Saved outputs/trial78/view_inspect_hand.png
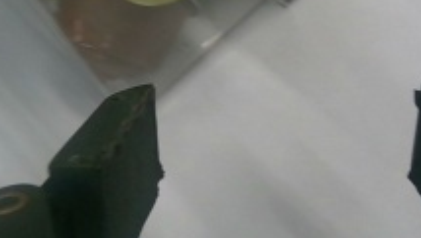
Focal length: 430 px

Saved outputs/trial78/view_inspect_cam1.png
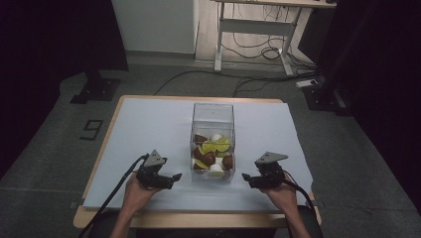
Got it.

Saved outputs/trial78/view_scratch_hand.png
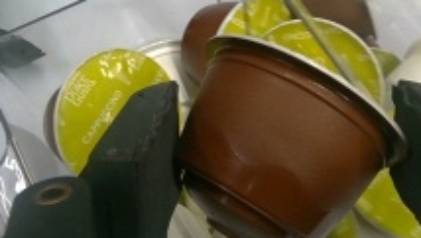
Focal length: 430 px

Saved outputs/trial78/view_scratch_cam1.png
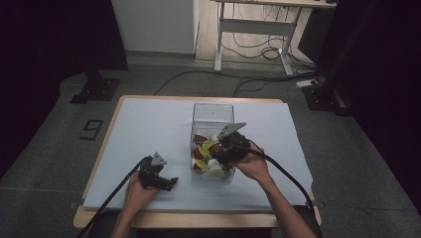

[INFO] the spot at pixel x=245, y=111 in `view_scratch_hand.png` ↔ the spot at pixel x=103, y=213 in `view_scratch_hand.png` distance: 2.8 centimeters
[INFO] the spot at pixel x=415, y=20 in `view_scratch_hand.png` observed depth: 25.5 centimeters
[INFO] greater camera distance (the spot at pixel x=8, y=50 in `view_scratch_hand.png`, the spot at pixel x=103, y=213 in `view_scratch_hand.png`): the spot at pixel x=8, y=50 in `view_scratch_hand.png`
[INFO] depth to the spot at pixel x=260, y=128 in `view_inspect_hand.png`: 16.8 centimeters
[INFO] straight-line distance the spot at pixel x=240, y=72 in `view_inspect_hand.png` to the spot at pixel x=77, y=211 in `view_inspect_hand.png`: 11.8 centimeters
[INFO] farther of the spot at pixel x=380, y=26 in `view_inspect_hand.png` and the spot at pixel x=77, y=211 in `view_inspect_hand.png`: the spot at pixel x=380, y=26 in `view_inspect_hand.png`
